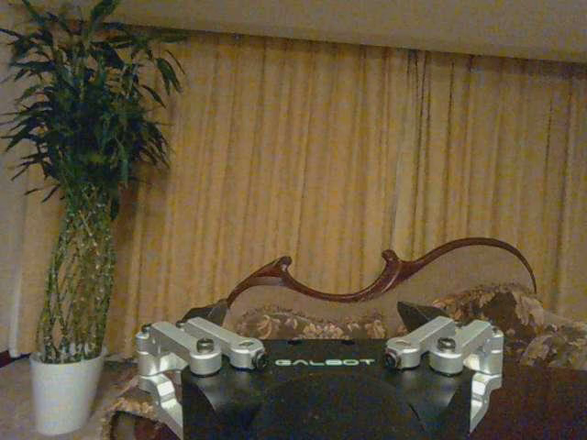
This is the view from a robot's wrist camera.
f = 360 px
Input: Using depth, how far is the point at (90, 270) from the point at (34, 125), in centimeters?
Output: around 74.2 centimeters
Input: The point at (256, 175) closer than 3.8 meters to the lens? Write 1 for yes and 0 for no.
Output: 1
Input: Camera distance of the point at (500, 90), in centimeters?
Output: around 248.8 centimeters
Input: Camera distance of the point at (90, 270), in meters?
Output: around 1.842 meters
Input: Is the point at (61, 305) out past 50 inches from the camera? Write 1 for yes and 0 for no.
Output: 1
